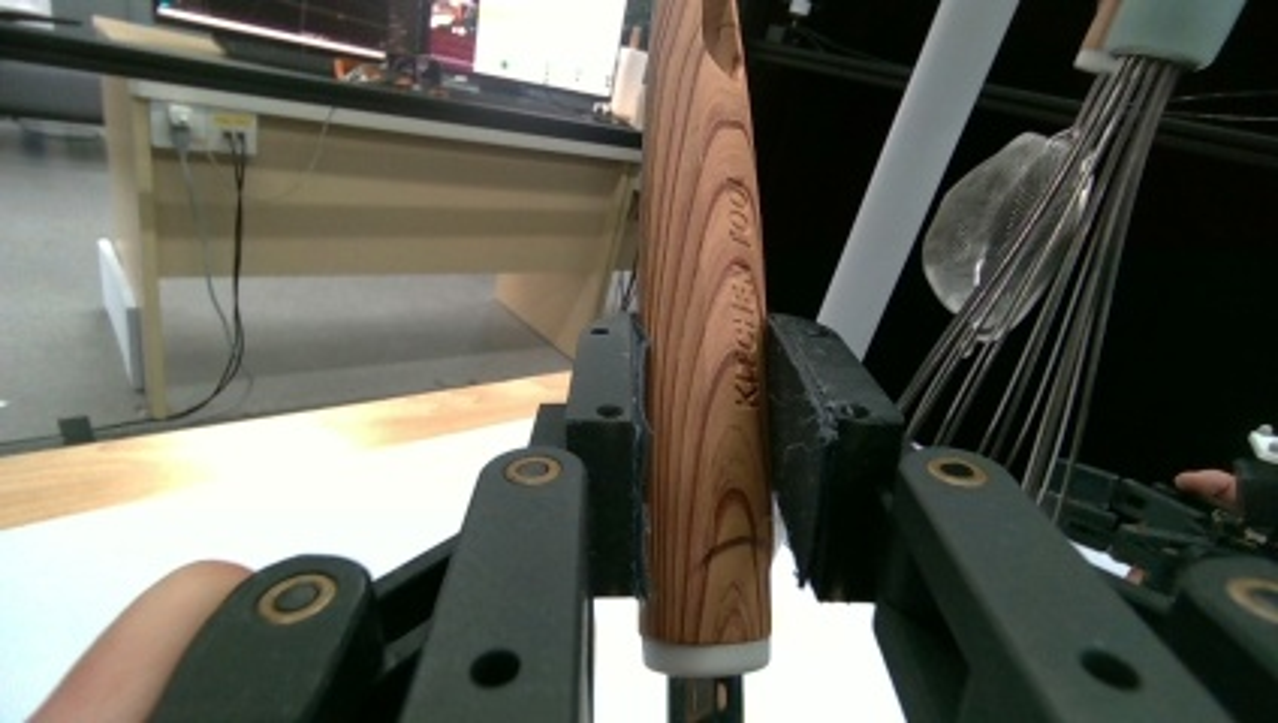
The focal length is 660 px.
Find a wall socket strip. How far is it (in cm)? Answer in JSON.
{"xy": [206, 122], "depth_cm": 120.0}
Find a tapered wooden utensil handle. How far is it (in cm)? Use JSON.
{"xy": [706, 610], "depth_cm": 9.1}
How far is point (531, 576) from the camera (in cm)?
5.8
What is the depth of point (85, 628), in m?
0.270
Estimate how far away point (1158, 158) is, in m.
0.993
